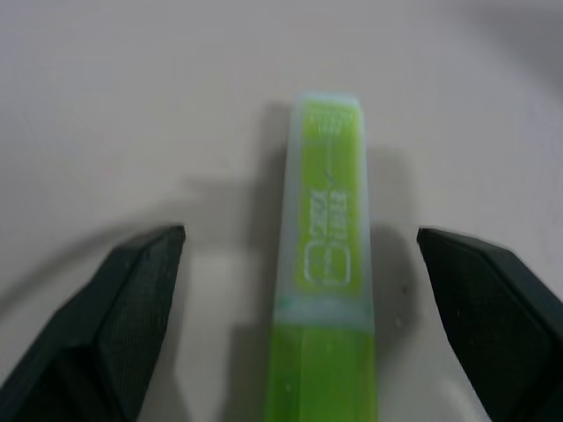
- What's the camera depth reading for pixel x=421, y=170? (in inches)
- Approx. 5.0 inches.
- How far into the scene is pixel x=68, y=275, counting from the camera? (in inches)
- Approx. 3.8 inches.
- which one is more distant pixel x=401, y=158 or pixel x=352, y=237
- Pixel x=401, y=158.
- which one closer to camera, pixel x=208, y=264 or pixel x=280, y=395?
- Pixel x=280, y=395.
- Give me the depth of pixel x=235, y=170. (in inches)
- Approx. 4.8 inches.
